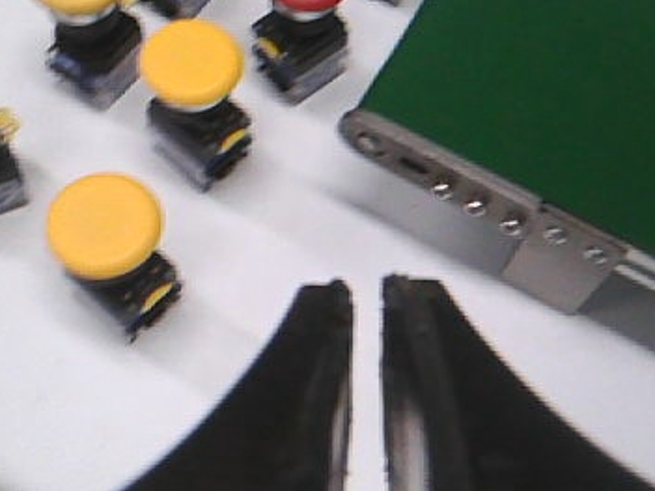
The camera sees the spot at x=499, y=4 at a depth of 369 millimetres.
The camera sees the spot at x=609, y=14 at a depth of 371 millimetres.
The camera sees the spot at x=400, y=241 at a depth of 397 millimetres.
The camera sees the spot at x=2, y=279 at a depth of 378 millimetres.
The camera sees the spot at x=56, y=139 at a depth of 405 millimetres.
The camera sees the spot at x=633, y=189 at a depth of 338 millimetres.
